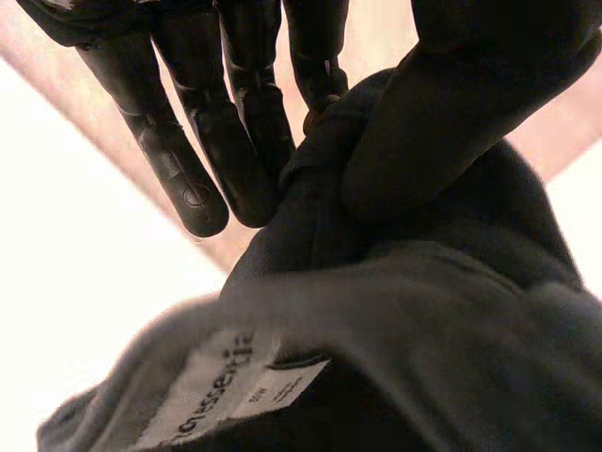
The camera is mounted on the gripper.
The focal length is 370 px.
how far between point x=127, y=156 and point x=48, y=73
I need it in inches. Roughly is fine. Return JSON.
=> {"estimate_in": 8}
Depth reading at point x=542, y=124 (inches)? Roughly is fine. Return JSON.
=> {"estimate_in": 23}
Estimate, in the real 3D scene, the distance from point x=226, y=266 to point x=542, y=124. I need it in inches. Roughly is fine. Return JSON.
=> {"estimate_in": 23}
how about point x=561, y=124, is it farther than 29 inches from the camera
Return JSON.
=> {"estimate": false}
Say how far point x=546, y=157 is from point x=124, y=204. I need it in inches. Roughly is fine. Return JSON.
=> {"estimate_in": 28}
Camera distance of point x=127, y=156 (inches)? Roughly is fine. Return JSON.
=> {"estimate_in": 28}
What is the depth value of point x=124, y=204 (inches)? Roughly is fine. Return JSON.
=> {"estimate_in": 26}
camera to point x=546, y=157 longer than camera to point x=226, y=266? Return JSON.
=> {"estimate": false}
